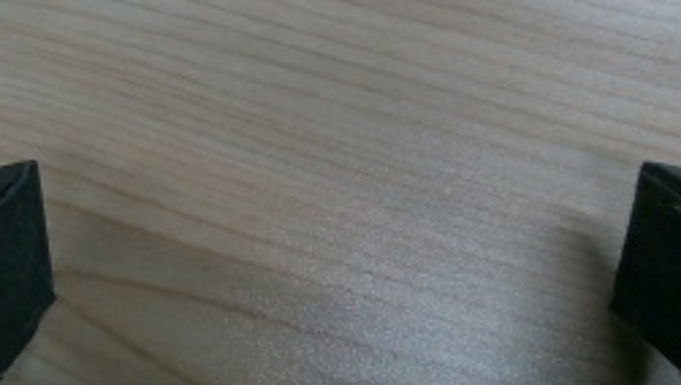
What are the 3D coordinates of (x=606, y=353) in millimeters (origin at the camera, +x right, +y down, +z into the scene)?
(53, 32, 127)

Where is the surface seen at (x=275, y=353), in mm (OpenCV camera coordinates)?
(-14, 33, 124)

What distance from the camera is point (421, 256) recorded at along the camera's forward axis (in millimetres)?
131

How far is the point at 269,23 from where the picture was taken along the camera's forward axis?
149 millimetres

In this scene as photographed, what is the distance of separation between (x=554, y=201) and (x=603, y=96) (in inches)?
1.19

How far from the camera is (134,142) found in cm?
13.7

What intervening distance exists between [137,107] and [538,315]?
4.03 inches

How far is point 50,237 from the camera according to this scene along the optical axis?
0.427 feet

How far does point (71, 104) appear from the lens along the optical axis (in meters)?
0.140

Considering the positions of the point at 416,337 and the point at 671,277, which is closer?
the point at 671,277

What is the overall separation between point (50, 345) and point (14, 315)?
0.045 metres

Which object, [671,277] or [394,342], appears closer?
[671,277]

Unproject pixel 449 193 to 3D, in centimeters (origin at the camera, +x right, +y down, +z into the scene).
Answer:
(2.4, 0.0, 13.6)

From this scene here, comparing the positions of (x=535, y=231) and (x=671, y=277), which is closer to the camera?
(x=671, y=277)

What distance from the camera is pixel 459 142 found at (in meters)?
0.140

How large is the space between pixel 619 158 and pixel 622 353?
4.3 cm

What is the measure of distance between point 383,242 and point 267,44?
5.8cm

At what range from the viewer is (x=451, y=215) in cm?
13.5

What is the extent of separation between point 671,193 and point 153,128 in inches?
4.17

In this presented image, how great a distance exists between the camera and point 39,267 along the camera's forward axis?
0.292 feet

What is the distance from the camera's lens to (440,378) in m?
0.123
